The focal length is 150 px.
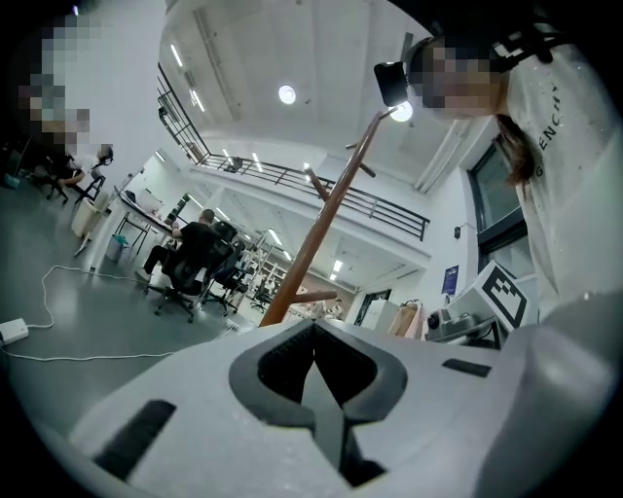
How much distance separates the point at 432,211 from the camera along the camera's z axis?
10.075 feet

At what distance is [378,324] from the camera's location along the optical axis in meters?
2.688

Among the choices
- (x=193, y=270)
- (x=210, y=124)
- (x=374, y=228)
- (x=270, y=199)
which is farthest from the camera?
(x=210, y=124)

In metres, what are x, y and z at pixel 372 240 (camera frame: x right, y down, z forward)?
(1.280, -0.144, 2.956)

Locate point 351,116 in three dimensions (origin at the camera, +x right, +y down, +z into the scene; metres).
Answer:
(1.166, -3.808, 3.319)

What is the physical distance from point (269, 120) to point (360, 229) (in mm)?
4875

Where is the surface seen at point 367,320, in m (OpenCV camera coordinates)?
(1.399, 1.833, 3.321)

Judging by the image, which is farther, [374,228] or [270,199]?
[270,199]

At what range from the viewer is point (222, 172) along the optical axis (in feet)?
12.872

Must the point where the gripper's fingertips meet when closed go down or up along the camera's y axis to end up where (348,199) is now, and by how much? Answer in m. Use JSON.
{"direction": "up", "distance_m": 1.207}

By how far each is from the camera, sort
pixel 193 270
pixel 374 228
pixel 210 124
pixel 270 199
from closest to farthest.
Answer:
pixel 193 270, pixel 374 228, pixel 270 199, pixel 210 124

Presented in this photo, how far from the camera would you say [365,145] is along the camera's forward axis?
1.264 ft

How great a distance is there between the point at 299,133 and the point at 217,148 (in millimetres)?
3554

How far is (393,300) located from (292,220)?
134.56 inches

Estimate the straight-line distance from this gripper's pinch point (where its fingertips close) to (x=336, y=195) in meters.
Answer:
0.265

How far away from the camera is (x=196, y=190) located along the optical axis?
4459 mm

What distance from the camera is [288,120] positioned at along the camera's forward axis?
393.1 cm

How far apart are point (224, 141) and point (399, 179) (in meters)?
6.585

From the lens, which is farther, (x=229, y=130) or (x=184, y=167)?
(x=229, y=130)

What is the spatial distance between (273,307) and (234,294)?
3078 mm

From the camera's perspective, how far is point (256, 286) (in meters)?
5.063

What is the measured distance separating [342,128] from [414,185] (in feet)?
8.997

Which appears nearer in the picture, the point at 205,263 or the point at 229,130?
the point at 205,263

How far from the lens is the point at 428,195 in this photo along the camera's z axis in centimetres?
343.6

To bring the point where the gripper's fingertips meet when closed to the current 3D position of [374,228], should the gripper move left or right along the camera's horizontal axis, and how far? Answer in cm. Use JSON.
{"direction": "right", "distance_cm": 131.2}

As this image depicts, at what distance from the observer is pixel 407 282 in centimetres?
313.8

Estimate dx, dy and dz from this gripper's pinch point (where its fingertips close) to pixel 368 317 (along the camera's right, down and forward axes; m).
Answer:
(1.420, 1.712, 3.235)
